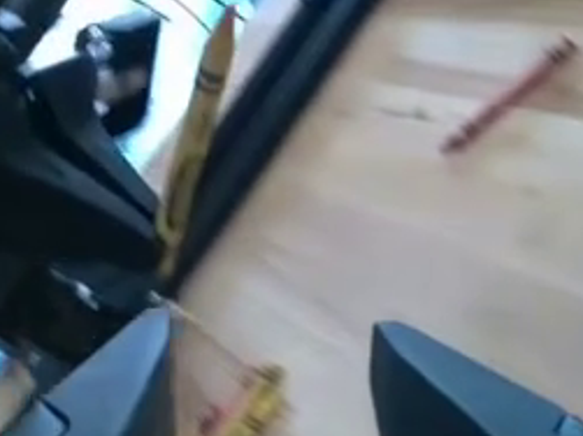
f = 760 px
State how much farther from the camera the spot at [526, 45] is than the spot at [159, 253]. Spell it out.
Two hundred thirty millimetres
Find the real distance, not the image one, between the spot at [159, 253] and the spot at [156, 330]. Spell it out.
One hundred thirty-eight millimetres
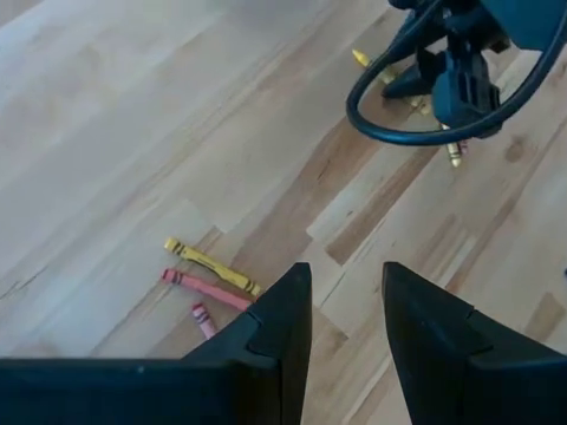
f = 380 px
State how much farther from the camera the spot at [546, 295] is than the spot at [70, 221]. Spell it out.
Seventy-eight millimetres
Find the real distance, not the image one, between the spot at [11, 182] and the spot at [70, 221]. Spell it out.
Forty-seven millimetres
